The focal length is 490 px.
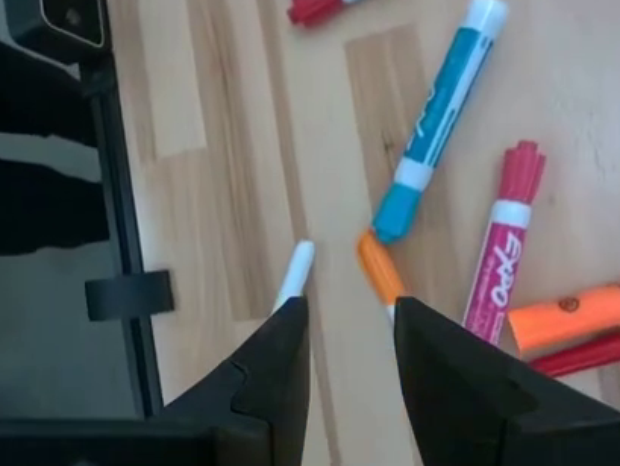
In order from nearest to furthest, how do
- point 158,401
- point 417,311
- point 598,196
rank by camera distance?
point 417,311, point 598,196, point 158,401

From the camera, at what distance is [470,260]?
23.9 centimetres

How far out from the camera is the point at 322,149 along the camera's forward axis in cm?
26.1

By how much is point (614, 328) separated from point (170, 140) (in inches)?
9.78

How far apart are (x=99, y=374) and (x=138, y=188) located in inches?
47.85

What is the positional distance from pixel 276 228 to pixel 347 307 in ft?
0.19

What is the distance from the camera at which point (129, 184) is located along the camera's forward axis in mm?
298

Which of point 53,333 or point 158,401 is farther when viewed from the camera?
point 53,333

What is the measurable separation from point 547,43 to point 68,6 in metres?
0.25

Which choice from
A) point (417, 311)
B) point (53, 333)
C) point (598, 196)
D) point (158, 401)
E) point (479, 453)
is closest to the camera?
point (479, 453)

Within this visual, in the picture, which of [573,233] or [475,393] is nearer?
[475,393]

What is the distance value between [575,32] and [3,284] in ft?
5.31

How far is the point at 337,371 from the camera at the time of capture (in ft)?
0.85

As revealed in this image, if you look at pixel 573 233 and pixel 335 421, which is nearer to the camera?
pixel 573 233

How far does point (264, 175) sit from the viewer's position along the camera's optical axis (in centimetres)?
27.1

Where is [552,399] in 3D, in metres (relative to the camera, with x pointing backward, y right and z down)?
(-0.062, 0.031, 0.021)

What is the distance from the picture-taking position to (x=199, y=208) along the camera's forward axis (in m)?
0.28

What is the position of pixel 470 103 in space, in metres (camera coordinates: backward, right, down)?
(-0.239, 0.078, -0.063)

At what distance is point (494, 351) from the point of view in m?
0.08

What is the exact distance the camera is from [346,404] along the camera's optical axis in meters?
0.26

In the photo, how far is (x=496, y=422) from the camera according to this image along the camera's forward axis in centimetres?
6.1

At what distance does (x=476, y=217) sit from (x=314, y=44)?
0.407ft

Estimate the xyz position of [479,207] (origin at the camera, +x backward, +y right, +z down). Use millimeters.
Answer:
(-238, 82, -13)
